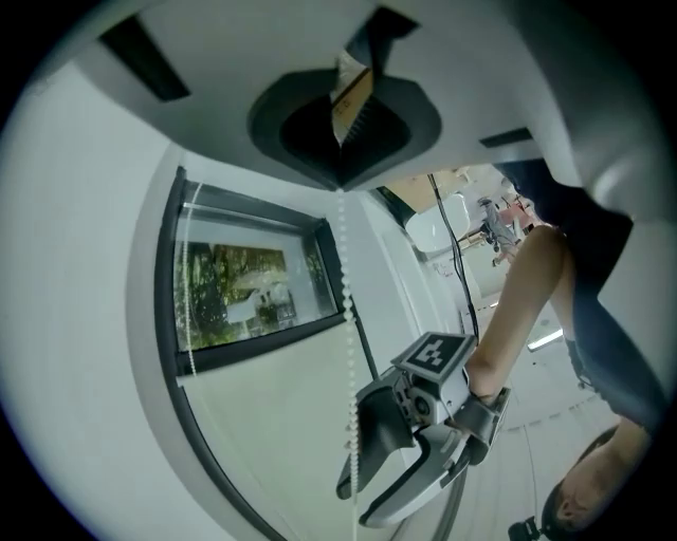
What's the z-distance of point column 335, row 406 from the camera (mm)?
Point column 335, row 406 sits about 489 millimeters away.
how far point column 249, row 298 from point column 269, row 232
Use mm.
397 millimeters or so.
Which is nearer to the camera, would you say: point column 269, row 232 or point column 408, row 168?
Looks like point column 408, row 168.
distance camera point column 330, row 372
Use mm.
The camera is 552 millimeters from point column 330, row 372.
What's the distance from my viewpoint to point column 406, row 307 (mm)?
Somewhere near 656 millimeters.
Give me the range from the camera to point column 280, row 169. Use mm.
Approximately 73 millimeters.
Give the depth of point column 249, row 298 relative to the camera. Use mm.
I'd estimate 667 millimeters.
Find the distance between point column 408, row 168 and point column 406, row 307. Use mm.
It comes to 684 millimeters.
